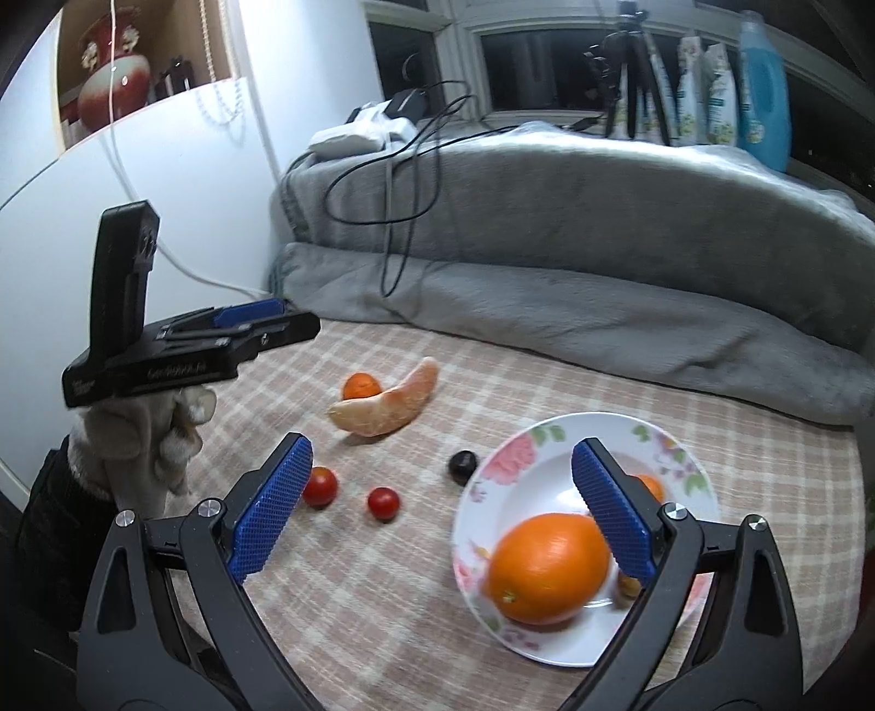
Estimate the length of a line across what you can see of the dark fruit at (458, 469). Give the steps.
Actual size ≈ 2.7 cm
Endpoints: (452, 480), (471, 450)
Size in the image = √((471 − 452)² + (480 − 450)²) = 36 px
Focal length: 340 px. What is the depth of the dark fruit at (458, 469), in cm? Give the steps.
Depth = focal length × actual size / size in the image = 340 × 2.7 / 36 = 25.5 cm
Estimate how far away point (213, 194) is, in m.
0.365
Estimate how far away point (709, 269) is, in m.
0.233
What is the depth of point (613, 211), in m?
0.258
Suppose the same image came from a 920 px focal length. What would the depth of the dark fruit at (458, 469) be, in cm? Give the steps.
Depth = focal length × actual size / size in the image = 920 × 2.7 / 36 = 69.0 cm
